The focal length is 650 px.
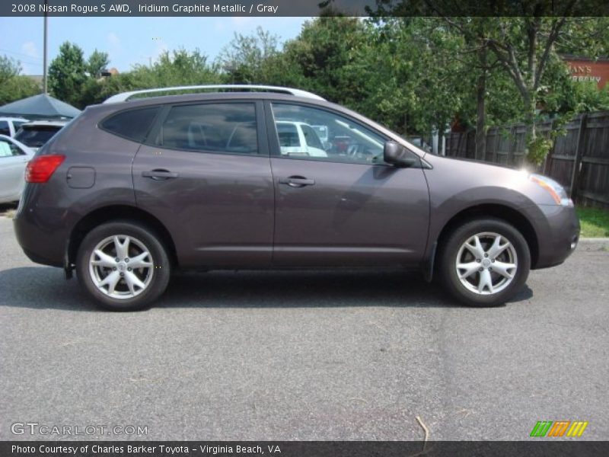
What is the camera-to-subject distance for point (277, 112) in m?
5.69

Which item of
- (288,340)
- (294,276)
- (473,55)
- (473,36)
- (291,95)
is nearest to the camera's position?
(288,340)

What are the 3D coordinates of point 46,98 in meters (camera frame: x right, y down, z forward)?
(-9.24, -4.65, 23.23)

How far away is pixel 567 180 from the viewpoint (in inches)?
540

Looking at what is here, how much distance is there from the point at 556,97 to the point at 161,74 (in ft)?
112

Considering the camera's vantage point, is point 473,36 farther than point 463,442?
Yes

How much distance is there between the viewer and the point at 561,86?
12.9 m

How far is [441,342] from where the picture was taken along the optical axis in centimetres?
479

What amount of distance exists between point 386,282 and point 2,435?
406cm

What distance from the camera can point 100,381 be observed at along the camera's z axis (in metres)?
4.07

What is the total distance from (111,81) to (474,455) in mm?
60630

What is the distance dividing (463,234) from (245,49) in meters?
40.4

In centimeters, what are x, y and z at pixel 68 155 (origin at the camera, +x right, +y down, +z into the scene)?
(-199, -62, 548)

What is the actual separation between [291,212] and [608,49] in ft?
25.4

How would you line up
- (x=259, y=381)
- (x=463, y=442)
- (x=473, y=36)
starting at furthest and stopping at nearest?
(x=473, y=36) → (x=259, y=381) → (x=463, y=442)

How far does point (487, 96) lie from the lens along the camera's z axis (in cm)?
1630

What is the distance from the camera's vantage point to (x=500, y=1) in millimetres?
10016

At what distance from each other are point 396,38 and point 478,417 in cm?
908

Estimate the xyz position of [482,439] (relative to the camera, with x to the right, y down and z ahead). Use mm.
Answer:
(920, 1089, 3354)

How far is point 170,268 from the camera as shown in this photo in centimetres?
570

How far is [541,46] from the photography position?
39.3 ft
